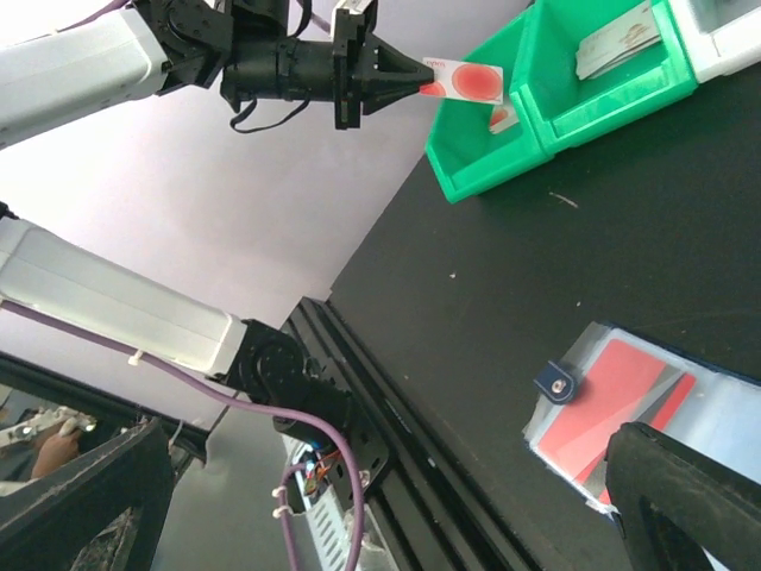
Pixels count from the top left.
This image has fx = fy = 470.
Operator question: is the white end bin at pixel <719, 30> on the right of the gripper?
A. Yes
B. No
A
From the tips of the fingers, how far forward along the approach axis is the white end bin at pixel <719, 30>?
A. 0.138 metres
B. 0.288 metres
B
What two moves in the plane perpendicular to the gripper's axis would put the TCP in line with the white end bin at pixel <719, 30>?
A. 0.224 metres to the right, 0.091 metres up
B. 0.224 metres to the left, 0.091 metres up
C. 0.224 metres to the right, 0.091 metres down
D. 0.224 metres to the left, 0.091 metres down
A
